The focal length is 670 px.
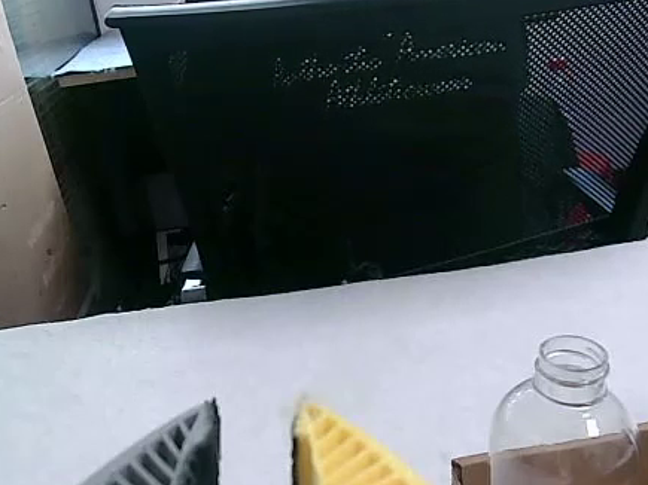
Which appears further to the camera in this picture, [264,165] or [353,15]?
[264,165]

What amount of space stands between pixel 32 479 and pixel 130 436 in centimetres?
5.3

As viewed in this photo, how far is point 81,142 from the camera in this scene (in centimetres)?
168.4

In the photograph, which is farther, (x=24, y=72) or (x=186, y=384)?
(x=24, y=72)

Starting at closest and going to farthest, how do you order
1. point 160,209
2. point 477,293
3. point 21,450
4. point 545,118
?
point 21,450 < point 477,293 < point 545,118 < point 160,209

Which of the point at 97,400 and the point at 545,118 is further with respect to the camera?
the point at 545,118

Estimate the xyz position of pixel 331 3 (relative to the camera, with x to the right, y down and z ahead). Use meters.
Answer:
(0.004, -0.161, 0.470)

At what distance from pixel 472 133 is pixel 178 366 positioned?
329mm

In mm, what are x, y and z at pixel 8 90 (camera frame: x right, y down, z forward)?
(-614, -297, 1290)

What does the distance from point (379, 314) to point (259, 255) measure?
0.901 ft

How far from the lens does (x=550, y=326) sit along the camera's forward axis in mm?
405

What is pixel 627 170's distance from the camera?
2.159 ft

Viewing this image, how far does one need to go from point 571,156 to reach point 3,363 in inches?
19.75

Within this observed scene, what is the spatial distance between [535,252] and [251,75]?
1.111ft

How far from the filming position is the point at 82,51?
1.86m

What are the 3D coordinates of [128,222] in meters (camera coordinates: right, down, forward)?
(-0.571, -0.060, 1.937)

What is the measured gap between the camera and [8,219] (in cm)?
121.7

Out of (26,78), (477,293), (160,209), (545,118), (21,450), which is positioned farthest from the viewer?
(160,209)

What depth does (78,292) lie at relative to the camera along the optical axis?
1.51 metres

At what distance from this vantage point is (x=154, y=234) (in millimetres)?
2034

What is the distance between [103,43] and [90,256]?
69.4 centimetres

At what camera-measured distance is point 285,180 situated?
0.62m

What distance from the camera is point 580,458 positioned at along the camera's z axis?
19.4 cm
